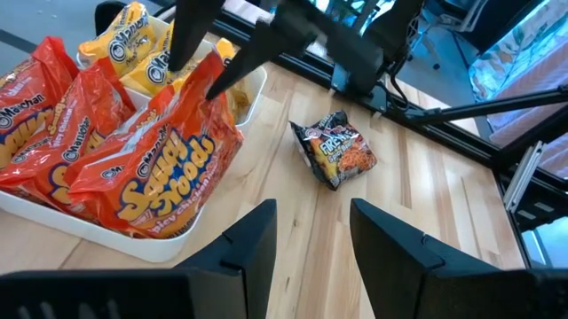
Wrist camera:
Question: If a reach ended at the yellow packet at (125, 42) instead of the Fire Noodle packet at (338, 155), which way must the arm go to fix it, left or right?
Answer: right

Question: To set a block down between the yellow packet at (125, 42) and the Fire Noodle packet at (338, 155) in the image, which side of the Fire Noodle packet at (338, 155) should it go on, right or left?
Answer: left

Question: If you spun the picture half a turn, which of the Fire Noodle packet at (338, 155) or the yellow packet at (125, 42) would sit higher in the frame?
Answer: the Fire Noodle packet

